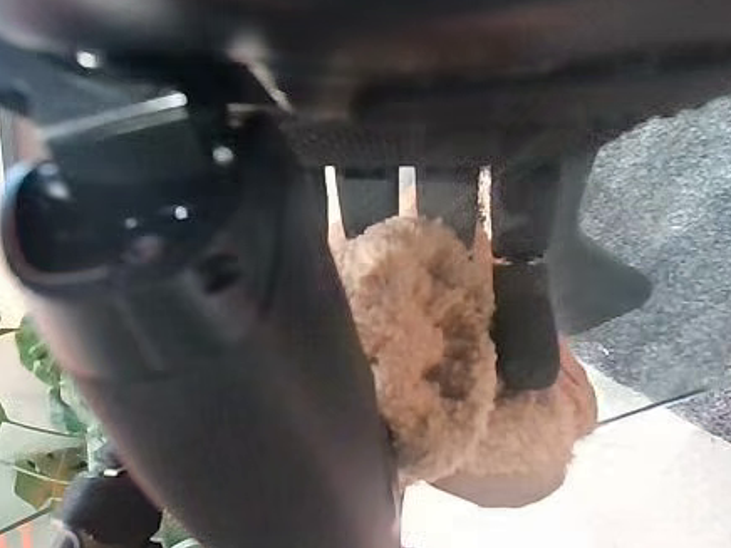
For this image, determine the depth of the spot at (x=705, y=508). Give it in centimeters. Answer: The camera is 55 cm from the spot at (x=705, y=508).
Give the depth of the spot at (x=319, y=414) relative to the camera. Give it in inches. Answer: About 3 in from the camera.
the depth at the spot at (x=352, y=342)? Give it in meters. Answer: 0.08 m, roughly.
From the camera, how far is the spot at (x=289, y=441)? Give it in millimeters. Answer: The camera is 73 mm from the spot at (x=289, y=441).
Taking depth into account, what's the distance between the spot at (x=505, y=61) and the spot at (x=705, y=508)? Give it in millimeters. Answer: The distance is about 683 mm.
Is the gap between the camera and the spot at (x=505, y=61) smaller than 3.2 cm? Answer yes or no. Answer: No.
